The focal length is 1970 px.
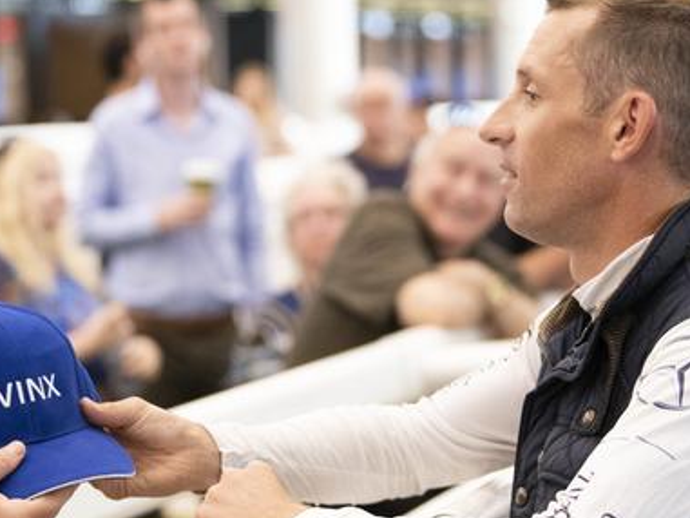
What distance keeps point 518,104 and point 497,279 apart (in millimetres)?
2492

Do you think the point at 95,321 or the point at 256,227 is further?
the point at 256,227

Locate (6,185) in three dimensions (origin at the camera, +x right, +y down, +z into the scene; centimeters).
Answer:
(-108, -24, 629)

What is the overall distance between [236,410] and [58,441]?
95 centimetres

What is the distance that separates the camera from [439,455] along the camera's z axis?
101 inches

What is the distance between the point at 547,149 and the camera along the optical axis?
2237mm

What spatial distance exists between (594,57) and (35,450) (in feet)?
2.48

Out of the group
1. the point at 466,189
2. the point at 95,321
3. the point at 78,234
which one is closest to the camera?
the point at 466,189

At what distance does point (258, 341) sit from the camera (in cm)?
706

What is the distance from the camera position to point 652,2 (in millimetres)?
2215

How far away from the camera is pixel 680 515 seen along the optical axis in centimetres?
192

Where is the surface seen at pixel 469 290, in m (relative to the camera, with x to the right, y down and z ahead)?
(0.28, 0.07, 4.51)

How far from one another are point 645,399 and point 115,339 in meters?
3.98

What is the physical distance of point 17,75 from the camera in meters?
20.4

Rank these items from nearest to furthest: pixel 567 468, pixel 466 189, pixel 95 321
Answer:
pixel 567 468 → pixel 466 189 → pixel 95 321

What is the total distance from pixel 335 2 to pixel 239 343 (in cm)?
1152

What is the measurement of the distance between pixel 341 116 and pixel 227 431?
15.6 m

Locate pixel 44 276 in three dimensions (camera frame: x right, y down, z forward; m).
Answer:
(-0.94, 0.05, 6.17)

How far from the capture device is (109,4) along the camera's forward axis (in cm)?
2511

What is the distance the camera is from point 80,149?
1334cm

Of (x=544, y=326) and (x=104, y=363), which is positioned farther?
(x=104, y=363)

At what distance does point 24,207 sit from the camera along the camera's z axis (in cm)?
626
